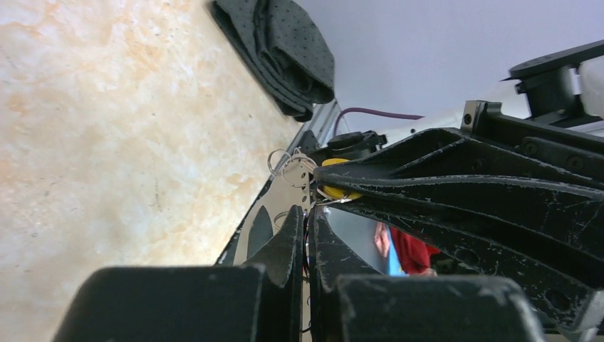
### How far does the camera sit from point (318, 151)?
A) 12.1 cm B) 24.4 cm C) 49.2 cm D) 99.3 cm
C

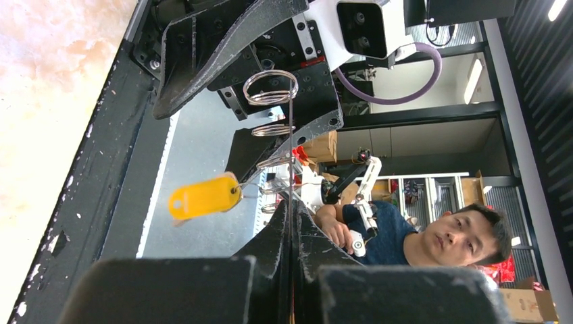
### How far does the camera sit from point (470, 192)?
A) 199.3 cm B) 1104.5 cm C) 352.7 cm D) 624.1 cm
C

